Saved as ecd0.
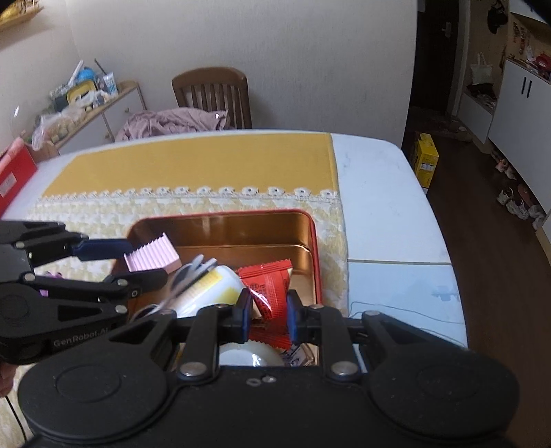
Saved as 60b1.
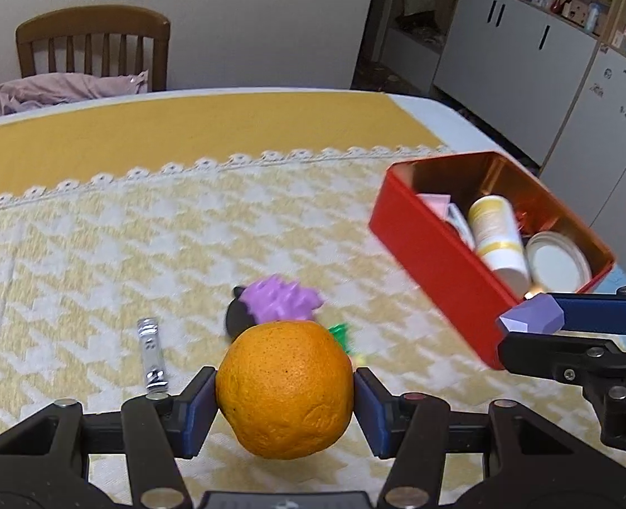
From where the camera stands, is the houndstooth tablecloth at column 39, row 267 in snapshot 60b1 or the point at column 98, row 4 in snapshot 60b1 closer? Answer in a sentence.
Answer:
Measured from the camera, the closer of the houndstooth tablecloth at column 39, row 267 in snapshot 60b1 and the point at column 98, row 4 in snapshot 60b1 is the houndstooth tablecloth at column 39, row 267 in snapshot 60b1.
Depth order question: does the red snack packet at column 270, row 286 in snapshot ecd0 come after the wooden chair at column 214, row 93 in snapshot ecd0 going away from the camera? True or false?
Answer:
false
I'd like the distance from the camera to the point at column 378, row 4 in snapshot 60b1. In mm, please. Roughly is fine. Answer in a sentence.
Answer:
Relative to the camera, the point at column 378, row 4 in snapshot 60b1 sits at a depth of 2754 mm.
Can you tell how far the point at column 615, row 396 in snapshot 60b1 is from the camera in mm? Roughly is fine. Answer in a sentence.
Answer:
The depth at the point at column 615, row 396 in snapshot 60b1 is 97 mm.
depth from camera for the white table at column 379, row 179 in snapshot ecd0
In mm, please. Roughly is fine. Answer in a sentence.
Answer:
The camera sees the white table at column 379, row 179 in snapshot ecd0 at a depth of 349 mm.
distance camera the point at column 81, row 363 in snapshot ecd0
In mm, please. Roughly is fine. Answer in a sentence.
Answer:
Along the camera's viewing axis, the point at column 81, row 363 in snapshot ecd0 is 47 mm out.
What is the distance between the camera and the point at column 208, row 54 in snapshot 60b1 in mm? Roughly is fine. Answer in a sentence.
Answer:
In camera coordinates, the point at column 208, row 54 in snapshot 60b1 has a depth of 1129 mm.
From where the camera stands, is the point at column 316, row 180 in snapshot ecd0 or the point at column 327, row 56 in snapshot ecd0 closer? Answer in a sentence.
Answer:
Between the point at column 316, row 180 in snapshot ecd0 and the point at column 327, row 56 in snapshot ecd0, the lens is nearest to the point at column 316, row 180 in snapshot ecd0.
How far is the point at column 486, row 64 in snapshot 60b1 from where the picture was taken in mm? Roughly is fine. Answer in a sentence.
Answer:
Judging by eye, the point at column 486, row 64 in snapshot 60b1 is 2145 mm from the camera.
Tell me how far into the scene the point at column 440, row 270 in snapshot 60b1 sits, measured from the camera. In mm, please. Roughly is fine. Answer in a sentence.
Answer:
Seen from the camera, the point at column 440, row 270 in snapshot 60b1 lies at a depth of 315 mm.
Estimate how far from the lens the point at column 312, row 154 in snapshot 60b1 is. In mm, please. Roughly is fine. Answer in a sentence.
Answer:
Judging by eye, the point at column 312, row 154 in snapshot 60b1 is 455 mm from the camera.
